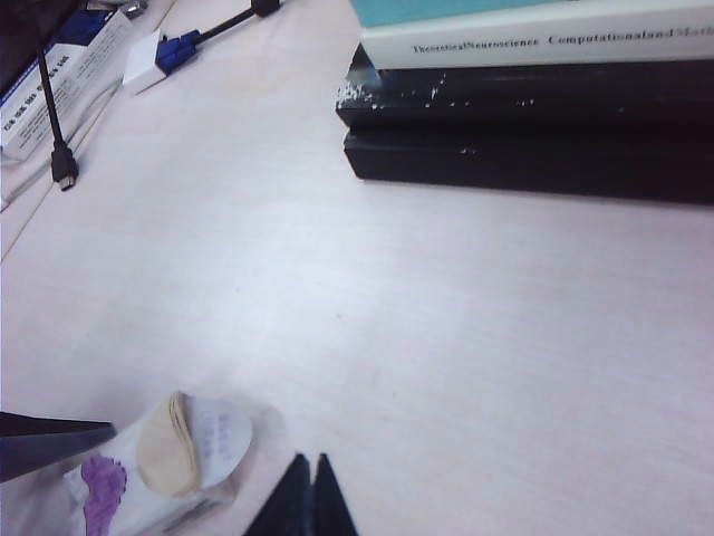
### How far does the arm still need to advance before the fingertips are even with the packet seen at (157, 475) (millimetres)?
80 millimeters

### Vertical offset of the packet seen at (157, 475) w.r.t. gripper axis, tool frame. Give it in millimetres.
down by 115 millimeters

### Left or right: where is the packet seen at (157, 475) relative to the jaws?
left

